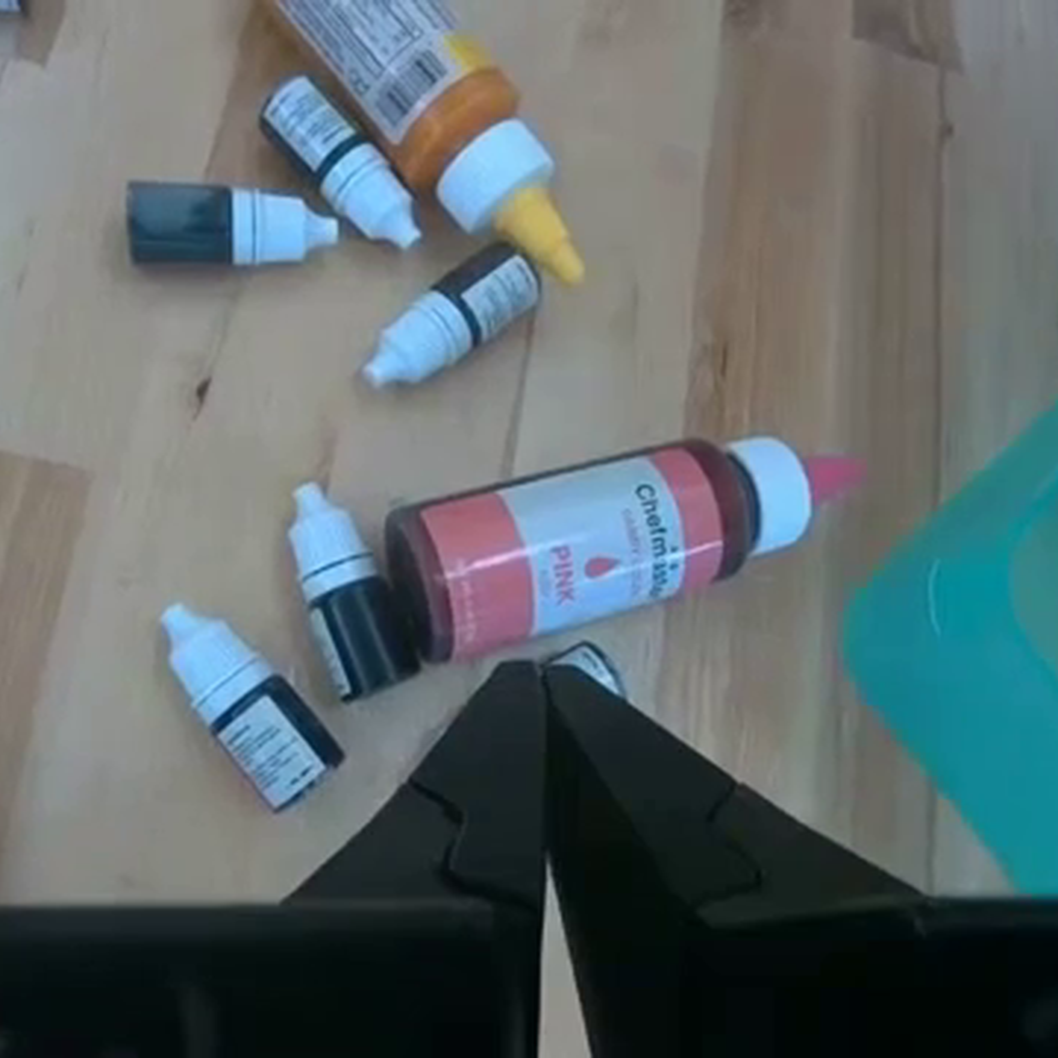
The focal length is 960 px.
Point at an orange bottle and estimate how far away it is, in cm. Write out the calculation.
Position in the image: (421, 77)
Endpoints: (394, 162), (501, 74)
Size in the image = √((501 − 394)² + (162 − 74)²) = 139 px
Actual size ≈ 3.2 cm
Depth = focal length × actual size / size in the image = 960 × 3.2 / 139 = 22.1 cm
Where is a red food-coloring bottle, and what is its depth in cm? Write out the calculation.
Position in the image: (539, 553)
Endpoints: (611, 459), (645, 602)
Size in the image = √((645 − 611)² + (602 − 459)²) = 147 px
Actual size ≈ 3.2 cm
Depth = focal length × actual size / size in the image = 960 × 3.2 / 147 = 20.9 cm
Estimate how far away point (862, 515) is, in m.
0.258
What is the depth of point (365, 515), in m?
0.228
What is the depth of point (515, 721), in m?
0.088
